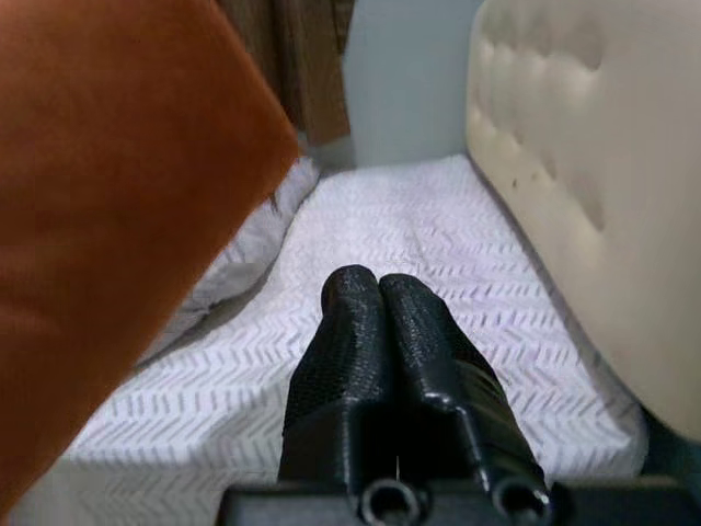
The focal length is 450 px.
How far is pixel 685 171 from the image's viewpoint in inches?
12.83

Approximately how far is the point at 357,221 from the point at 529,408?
531mm

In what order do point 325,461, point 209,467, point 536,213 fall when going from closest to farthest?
point 325,461 < point 209,467 < point 536,213

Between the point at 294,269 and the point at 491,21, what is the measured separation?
61.0 cm

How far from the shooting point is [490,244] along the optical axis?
0.77 metres

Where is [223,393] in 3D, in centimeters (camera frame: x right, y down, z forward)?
(-15.2, 16.3, 52.3)

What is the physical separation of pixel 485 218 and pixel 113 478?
2.369 ft

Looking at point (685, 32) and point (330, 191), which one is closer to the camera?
point (685, 32)

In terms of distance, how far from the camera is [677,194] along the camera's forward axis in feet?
1.10

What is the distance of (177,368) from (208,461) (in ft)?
0.46

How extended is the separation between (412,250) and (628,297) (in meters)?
0.41

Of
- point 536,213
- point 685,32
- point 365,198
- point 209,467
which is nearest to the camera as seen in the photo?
point 685,32

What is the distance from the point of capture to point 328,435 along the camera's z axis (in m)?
0.06

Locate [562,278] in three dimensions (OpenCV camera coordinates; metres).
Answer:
(0.261, 0.025, 0.537)

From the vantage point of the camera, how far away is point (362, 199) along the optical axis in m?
1.00

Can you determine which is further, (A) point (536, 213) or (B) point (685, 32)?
(A) point (536, 213)

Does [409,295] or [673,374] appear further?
[673,374]

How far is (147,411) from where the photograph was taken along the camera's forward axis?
51.5cm

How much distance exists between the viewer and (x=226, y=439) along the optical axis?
477 millimetres

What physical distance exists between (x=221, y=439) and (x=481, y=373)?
476 mm

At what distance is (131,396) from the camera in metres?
0.54

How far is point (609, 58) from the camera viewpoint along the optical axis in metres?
0.43

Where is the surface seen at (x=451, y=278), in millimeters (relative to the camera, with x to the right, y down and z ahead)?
(159, 33, 688)
